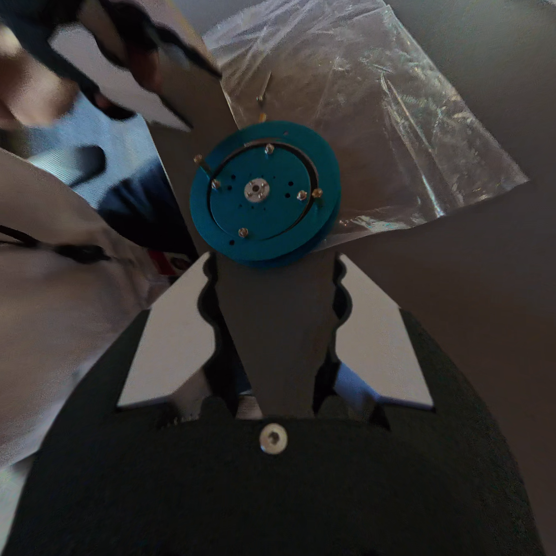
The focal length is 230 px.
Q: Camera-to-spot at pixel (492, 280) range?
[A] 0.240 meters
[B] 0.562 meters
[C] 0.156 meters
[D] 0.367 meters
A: C
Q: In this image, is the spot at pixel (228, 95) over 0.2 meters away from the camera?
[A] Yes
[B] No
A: A
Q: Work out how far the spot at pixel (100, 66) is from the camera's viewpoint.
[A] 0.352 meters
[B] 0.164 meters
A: B
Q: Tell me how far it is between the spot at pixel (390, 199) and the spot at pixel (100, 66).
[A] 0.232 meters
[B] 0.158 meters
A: A
